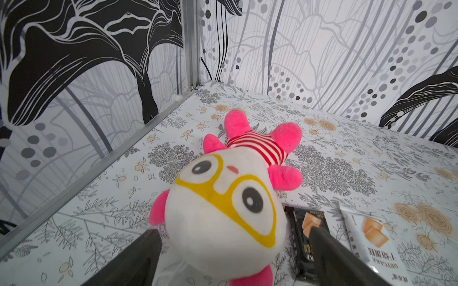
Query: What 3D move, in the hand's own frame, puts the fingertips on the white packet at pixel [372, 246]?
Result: 17.2 cm right / 10.4 cm down / 5.7 cm forward
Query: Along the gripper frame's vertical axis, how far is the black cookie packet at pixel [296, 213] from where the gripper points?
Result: 8.2 cm down
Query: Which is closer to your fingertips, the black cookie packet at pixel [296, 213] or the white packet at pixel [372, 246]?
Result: black cookie packet
